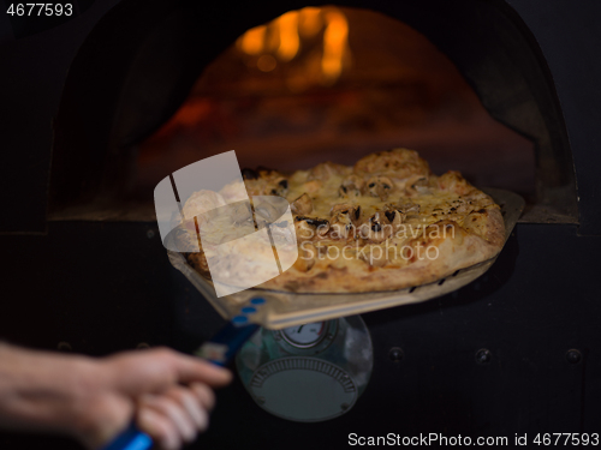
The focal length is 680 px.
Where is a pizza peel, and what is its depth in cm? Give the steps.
Pixel: (340, 301)
Opposite edges: (218, 311), (506, 239)
Apparent span = sqrt((506 - 218)^2 + (311 - 239)^2) = 297 px
Real span: about 25.6 cm
Distance from the camera = focal length * real span / apparent span = 680 * 25.6 / 297 = 58.6 cm
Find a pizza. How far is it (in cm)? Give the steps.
Pixel: (346, 226)
Opposite edges: (185, 233), (503, 221)
Apparent span = sqrt((503 - 185)^2 + (233 - 221)^2) = 318 px
Real span: about 32.5 cm
Distance from the camera = focal length * real span / apparent span = 680 * 32.5 / 318 = 69.5 cm
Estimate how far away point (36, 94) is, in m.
0.783
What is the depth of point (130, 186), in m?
0.945
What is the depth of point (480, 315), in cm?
73.7
